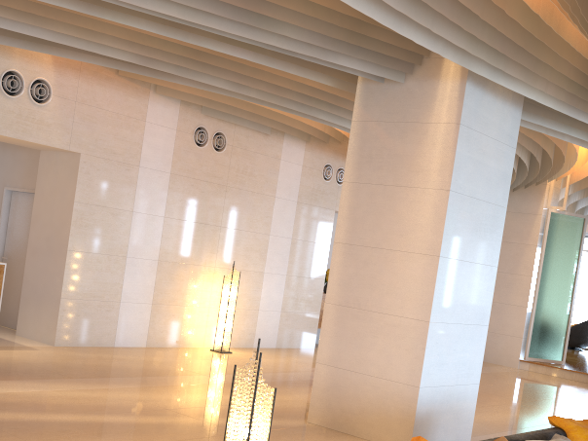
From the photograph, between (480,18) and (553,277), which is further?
(553,277)

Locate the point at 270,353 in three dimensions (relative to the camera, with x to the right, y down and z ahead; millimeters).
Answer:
(-395, 2206, 14168)

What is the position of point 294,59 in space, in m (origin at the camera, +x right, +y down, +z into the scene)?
(0.01, -1.60, 8.83)

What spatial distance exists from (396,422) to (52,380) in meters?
3.69

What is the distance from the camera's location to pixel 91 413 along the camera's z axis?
306 inches

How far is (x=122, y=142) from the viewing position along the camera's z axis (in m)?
12.2

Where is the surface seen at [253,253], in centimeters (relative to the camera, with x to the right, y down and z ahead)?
(-67, 56, 1447)

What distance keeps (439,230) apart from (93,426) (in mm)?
3580

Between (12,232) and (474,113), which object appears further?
(12,232)

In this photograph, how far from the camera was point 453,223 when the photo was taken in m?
8.18

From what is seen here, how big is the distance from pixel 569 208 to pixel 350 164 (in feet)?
48.3

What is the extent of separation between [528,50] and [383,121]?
163 cm

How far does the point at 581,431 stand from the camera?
6.90 metres

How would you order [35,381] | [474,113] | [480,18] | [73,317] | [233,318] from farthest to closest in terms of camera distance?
1. [233,318]
2. [73,317]
3. [35,381]
4. [474,113]
5. [480,18]

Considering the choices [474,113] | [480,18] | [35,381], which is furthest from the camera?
[35,381]

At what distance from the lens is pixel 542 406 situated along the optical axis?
493 inches

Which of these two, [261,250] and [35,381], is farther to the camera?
[261,250]

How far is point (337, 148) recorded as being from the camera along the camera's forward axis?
15988mm

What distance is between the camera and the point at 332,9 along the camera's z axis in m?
7.73

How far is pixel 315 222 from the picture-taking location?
15.7 meters

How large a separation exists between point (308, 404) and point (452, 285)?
8.36 ft

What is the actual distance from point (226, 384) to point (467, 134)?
14.3ft

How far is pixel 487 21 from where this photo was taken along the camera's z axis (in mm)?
6973
